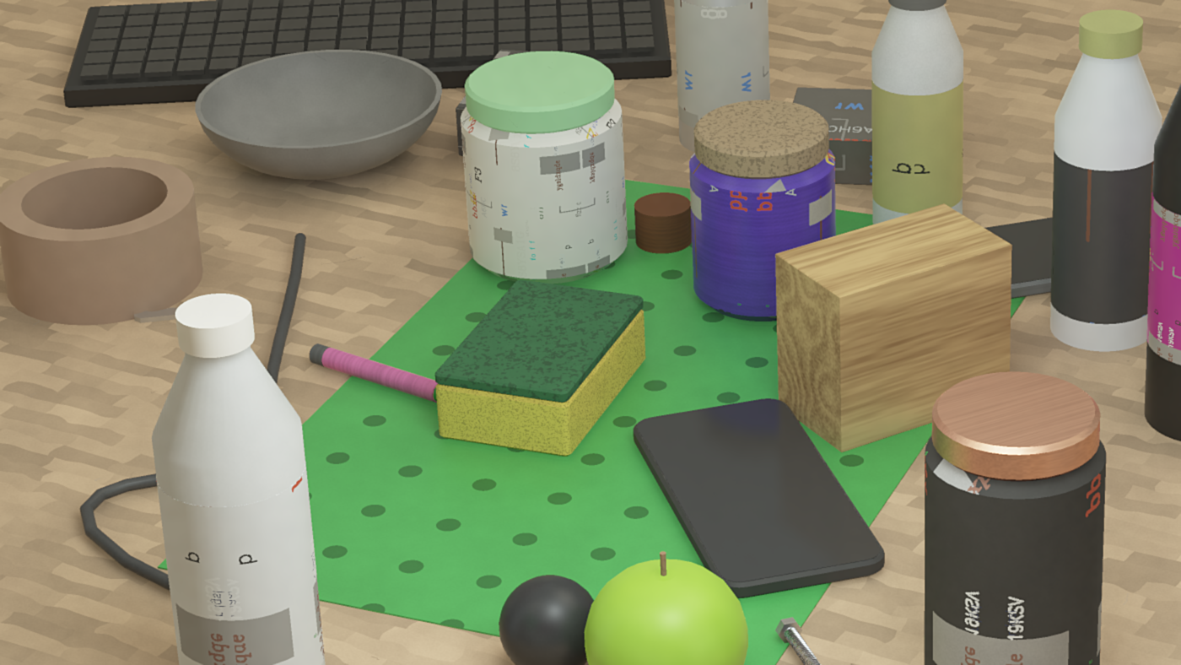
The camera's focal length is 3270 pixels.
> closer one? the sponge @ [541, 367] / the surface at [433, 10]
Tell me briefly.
Should be the sponge @ [541, 367].
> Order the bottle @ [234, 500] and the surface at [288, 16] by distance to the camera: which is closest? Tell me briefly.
The bottle @ [234, 500] is closest.
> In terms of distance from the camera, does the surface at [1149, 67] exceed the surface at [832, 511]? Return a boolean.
true
